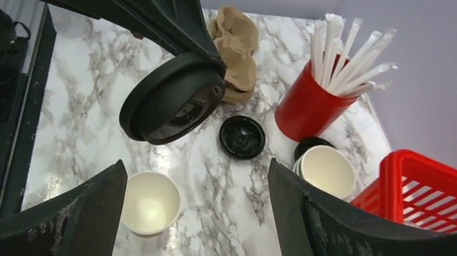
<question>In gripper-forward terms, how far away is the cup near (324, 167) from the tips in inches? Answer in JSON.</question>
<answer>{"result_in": 7}</answer>
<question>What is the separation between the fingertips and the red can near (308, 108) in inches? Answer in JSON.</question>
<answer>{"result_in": 18}</answer>
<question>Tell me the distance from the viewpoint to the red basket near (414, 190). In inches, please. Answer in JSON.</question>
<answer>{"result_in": 15}</answer>
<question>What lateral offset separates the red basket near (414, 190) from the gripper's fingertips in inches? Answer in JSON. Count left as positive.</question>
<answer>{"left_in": -10}</answer>
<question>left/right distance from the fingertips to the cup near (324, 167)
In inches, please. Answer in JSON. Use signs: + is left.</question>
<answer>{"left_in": -7}</answer>
